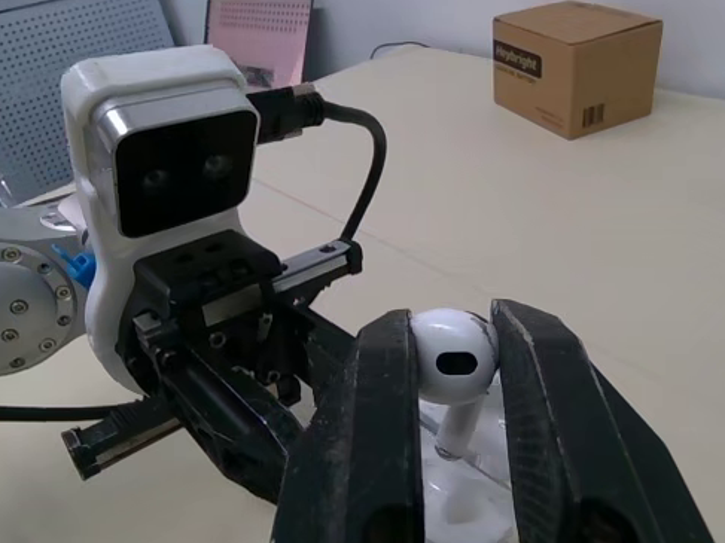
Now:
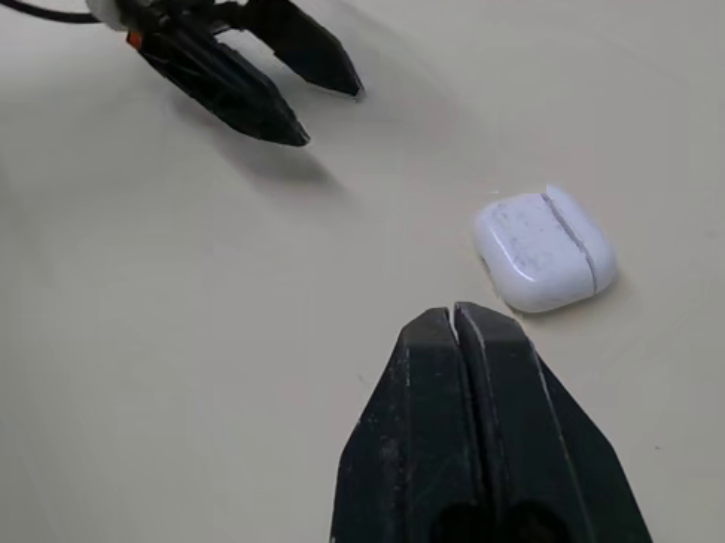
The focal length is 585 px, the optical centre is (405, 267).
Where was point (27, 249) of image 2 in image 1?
out of view
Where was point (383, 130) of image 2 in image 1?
hidden
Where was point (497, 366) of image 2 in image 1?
on the gripper
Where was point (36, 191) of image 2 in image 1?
out of view
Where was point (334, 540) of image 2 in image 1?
on the gripper
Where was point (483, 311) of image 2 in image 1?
on the gripper
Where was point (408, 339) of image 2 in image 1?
on the gripper
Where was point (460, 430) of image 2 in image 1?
on the gripper
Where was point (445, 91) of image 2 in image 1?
hidden
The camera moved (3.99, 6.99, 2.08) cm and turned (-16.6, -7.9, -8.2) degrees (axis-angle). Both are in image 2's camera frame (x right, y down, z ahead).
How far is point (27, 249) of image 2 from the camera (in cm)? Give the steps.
Match in image 1: out of view, so can't triangulate
Depth ≈ 26.8 cm
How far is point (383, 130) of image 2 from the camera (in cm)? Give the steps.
Match in image 1: hidden, so can't triangulate
Depth ≈ 29.9 cm
